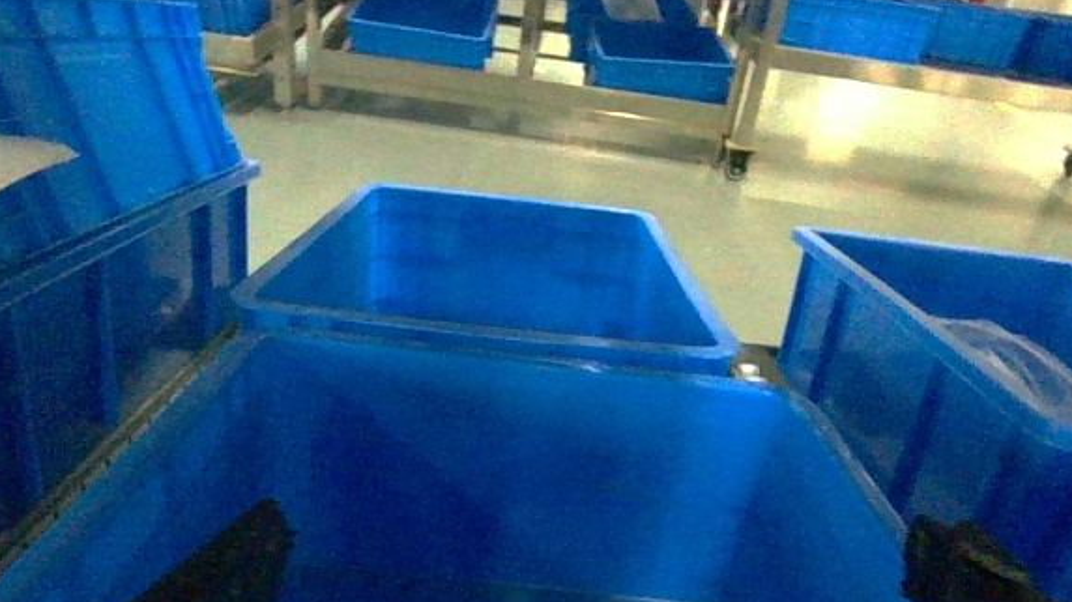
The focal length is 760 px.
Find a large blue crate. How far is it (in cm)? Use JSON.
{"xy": [405, 262], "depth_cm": 85.4}
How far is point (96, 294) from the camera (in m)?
0.536
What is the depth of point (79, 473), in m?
0.538
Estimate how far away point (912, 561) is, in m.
0.107
